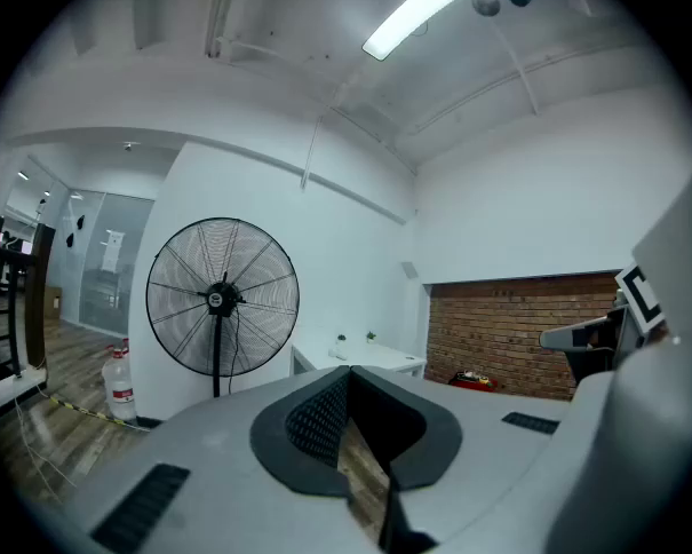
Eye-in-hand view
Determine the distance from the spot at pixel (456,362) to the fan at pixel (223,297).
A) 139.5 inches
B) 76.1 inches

B

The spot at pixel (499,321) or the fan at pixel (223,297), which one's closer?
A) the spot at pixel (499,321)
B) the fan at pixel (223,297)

B

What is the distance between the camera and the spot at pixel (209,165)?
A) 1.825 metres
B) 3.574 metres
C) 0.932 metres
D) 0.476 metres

C

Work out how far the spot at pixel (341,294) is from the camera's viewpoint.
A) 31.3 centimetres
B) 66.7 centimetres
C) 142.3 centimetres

C

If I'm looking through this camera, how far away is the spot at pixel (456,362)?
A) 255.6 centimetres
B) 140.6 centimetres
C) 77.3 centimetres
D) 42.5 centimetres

B

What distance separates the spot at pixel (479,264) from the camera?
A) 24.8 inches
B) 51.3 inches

B

